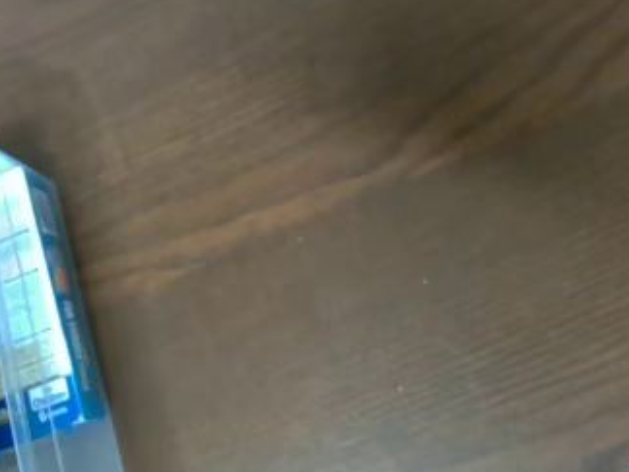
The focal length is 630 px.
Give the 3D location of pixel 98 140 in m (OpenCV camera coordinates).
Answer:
(-0.149, -0.065, 0.435)

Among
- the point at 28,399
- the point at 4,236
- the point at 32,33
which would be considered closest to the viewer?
the point at 28,399

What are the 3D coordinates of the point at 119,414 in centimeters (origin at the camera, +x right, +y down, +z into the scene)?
(-12.3, 11.3, 38.8)

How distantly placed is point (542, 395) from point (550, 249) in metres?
0.080

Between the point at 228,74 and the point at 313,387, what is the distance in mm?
211

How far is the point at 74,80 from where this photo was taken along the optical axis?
0.451 metres

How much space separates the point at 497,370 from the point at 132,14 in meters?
0.342

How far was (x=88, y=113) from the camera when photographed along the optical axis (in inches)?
17.41

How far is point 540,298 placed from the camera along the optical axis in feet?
1.140

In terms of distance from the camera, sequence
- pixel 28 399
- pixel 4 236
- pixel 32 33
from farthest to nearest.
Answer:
1. pixel 32 33
2. pixel 4 236
3. pixel 28 399

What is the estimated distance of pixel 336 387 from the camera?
1.187 ft

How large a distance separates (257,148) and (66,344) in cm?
16.8

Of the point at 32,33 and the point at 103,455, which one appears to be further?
the point at 32,33

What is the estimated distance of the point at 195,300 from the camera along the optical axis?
0.394m

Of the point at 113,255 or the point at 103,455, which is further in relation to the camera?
the point at 113,255

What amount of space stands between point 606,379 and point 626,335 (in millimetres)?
26

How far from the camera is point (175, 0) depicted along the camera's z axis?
446 mm

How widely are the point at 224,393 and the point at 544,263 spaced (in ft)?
0.659

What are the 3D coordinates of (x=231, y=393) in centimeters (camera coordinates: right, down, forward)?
(-5.0, 9.5, 37.5)

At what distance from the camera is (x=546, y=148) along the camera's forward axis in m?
0.365

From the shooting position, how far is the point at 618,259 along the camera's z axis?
34.3cm

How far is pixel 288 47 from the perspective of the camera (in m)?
0.418
